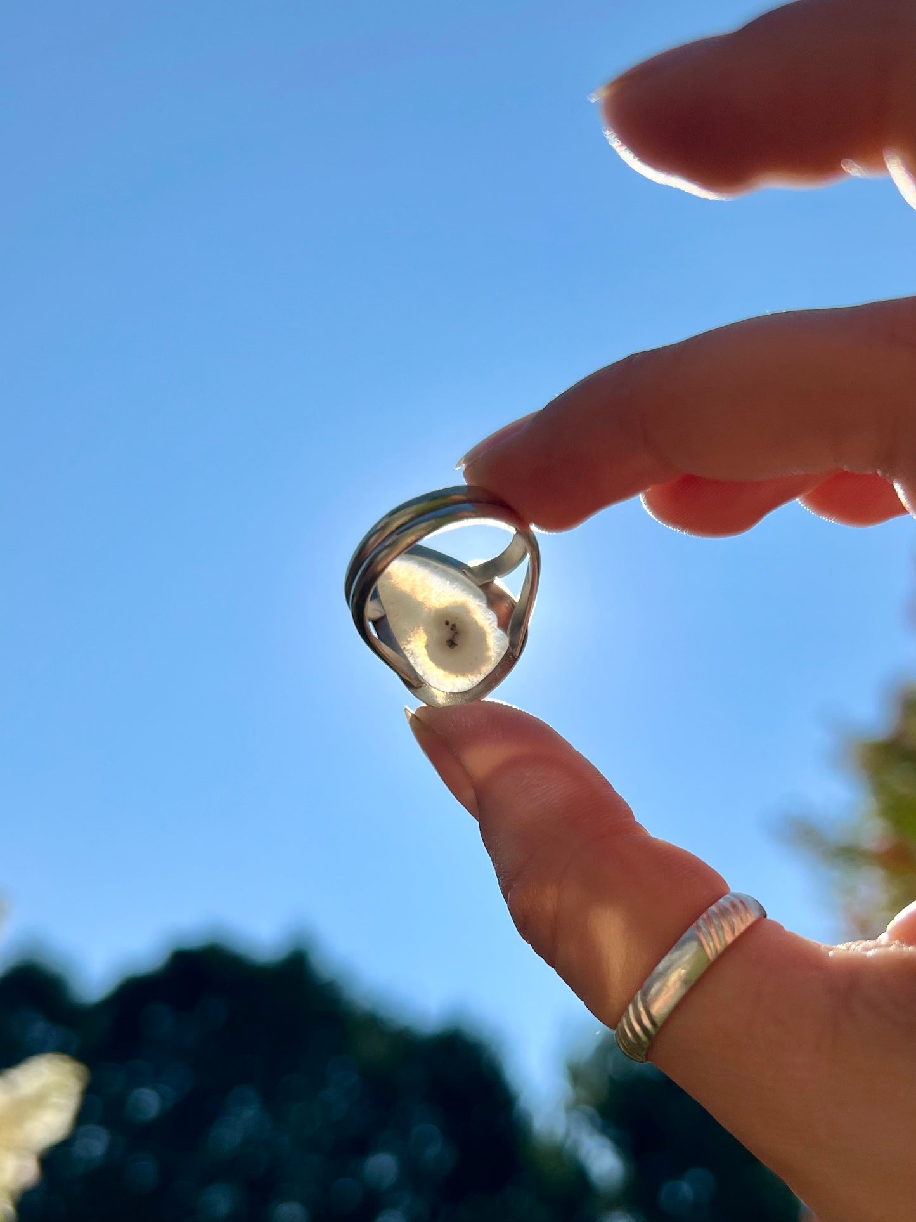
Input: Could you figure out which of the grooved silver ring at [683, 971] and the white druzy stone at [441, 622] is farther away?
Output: The white druzy stone
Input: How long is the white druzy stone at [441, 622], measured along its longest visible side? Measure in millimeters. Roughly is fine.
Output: 18 millimetres
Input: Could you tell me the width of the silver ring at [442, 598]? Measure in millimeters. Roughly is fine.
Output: 23 millimetres
